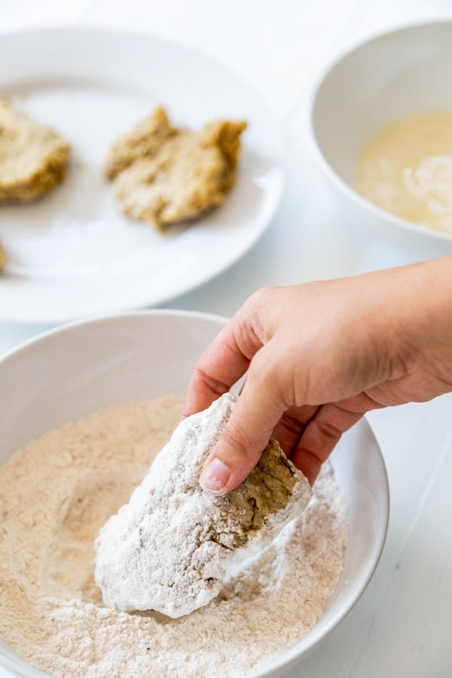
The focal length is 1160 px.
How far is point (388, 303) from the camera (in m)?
0.437
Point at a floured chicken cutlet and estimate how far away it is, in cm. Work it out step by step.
Position in the image: (193, 523)
Edge pixels: (105, 603), (277, 444)
Span in the image = sqrt((277 - 105)^2 + (603 - 444)^2) = 234 px
Actual span: about 9.5 cm
Distance from the camera = focal length * actual span / span in the image = 1160 * 9.5 / 234 = 47.1 cm
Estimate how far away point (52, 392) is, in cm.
54.7
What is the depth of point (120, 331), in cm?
55.2
